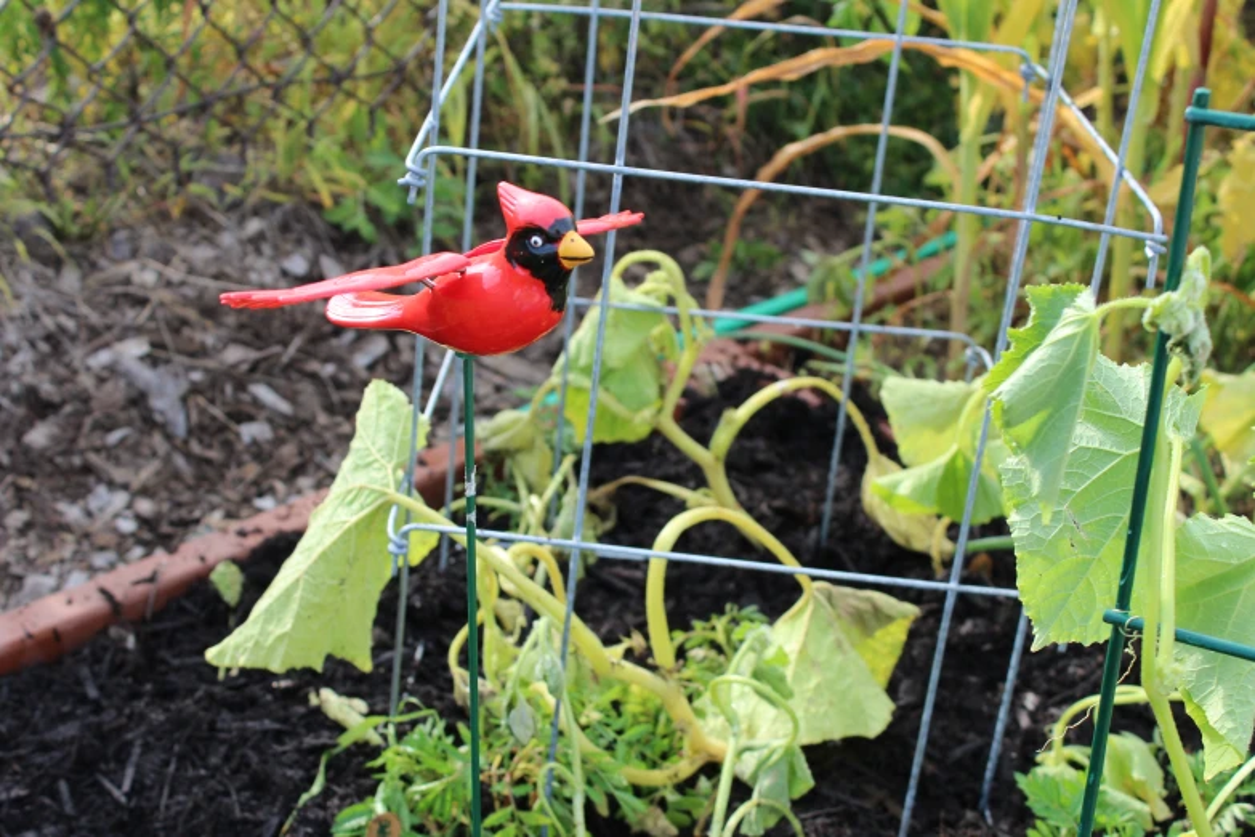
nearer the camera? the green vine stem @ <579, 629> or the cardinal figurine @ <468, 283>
The cardinal figurine.
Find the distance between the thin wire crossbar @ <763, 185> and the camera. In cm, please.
90.7 centimeters.
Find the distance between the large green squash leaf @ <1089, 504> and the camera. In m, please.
0.820 meters.
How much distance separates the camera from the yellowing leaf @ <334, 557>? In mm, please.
985 millimeters.
